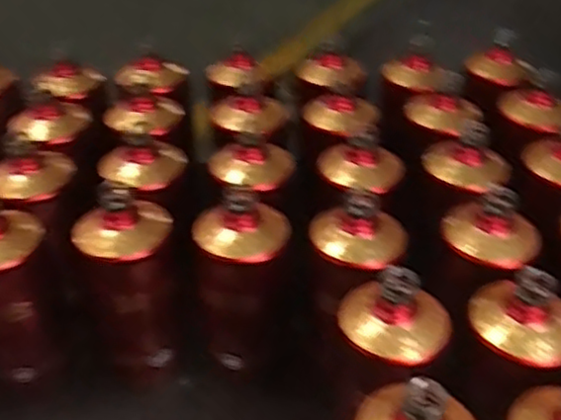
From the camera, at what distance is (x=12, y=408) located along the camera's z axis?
0.629m

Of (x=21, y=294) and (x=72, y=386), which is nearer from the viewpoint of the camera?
(x=21, y=294)

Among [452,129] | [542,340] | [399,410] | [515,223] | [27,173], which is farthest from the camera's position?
[452,129]

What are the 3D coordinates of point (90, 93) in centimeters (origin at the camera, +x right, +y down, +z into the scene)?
(-21.2, -13.1, 77.5)

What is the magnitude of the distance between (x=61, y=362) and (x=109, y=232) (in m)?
0.144

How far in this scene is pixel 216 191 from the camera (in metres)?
0.594

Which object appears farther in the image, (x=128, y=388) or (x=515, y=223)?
(x=128, y=388)

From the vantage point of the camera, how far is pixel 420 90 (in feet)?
2.582

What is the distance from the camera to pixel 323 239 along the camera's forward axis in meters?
0.576

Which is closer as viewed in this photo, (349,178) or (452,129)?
(349,178)

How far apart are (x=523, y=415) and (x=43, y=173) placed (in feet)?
1.482

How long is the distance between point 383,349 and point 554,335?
11.9 centimetres

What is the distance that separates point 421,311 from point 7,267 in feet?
1.070

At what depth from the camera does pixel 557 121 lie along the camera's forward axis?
0.733m

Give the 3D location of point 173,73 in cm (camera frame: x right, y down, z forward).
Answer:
(-12.2, -15.6, 78.7)

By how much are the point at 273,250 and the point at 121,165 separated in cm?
18.7

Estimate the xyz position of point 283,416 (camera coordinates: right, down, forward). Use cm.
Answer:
(0.3, 20.1, 67.1)

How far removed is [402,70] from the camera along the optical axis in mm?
799

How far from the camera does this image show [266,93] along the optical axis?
0.766 meters

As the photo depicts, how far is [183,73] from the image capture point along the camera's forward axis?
804 millimetres

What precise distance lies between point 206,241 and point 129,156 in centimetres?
14.4

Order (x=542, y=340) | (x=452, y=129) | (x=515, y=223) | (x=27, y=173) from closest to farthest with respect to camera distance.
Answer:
(x=542, y=340) → (x=515, y=223) → (x=27, y=173) → (x=452, y=129)

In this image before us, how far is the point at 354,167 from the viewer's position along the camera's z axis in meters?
0.639
